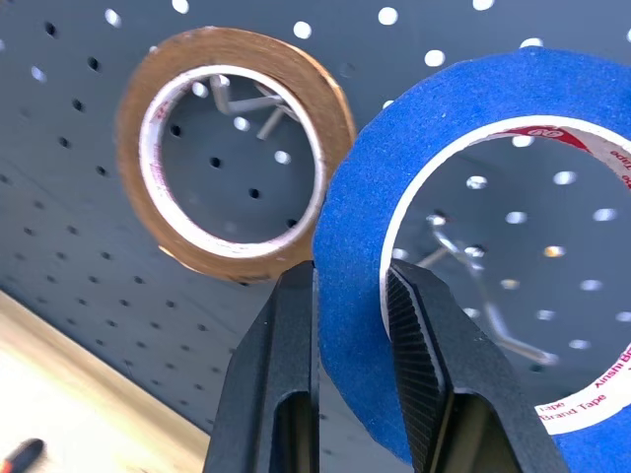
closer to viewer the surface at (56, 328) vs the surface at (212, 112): surface at (212, 112)
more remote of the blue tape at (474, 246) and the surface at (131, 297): surface at (131, 297)
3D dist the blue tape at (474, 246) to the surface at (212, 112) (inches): 4.9
